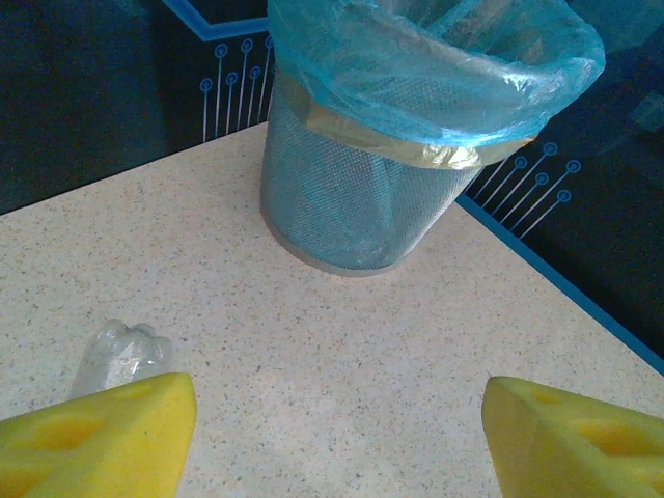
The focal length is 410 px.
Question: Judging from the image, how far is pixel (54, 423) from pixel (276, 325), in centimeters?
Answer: As the crow flies, pixel (54, 423) to pixel (276, 325) is 35 cm.

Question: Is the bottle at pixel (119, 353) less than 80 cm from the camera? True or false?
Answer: True

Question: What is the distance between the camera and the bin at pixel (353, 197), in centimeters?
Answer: Measured from the camera, the bin at pixel (353, 197) is 37 cm away.

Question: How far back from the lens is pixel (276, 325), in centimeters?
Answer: Along the camera's viewing axis, pixel (276, 325) is 41 cm out.

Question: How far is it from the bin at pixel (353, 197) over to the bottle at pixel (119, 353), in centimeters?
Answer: The 3D distance between the bin at pixel (353, 197) and the bottle at pixel (119, 353) comes to 25 cm.

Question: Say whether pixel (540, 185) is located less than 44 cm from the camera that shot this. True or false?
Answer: False

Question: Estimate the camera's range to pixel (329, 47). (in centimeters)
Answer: Pixel (329, 47) sits 27 cm from the camera.

